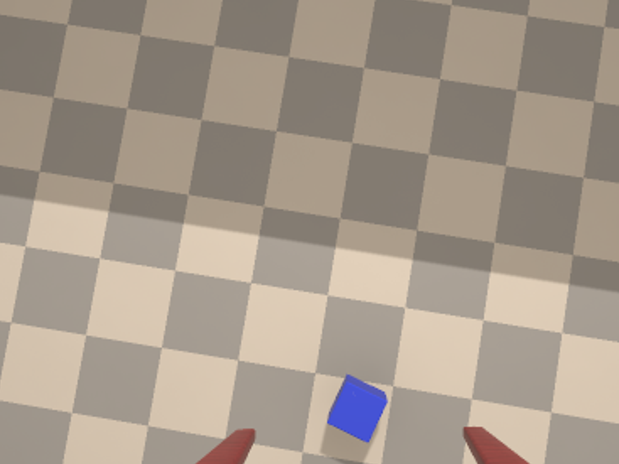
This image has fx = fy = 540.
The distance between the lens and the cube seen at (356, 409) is 26.8 cm.
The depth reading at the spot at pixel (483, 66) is 29.9 cm.
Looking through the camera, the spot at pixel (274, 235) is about 30.1 cm away.
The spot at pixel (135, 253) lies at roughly 30.6 cm from the camera.
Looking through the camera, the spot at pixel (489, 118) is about 29.7 cm away.
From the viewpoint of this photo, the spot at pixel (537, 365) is 28.4 cm away.
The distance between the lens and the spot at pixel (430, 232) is 29.4 cm.
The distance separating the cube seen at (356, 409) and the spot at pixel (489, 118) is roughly 17.1 cm.
